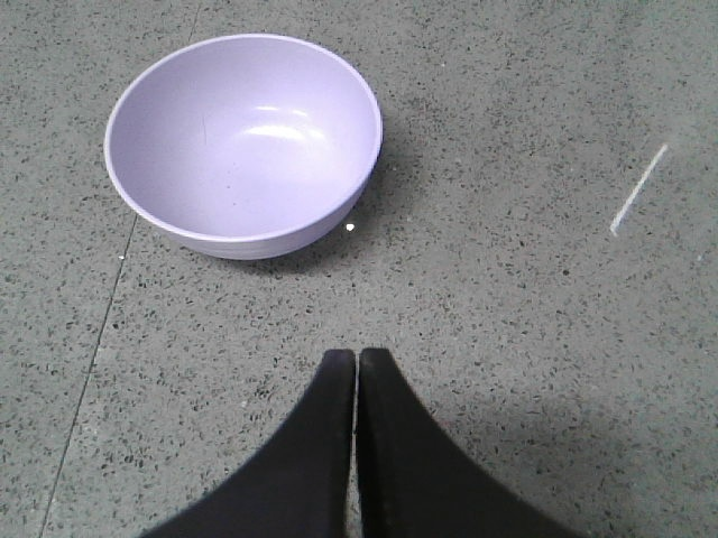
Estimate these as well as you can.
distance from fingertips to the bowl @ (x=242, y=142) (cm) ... 23.4
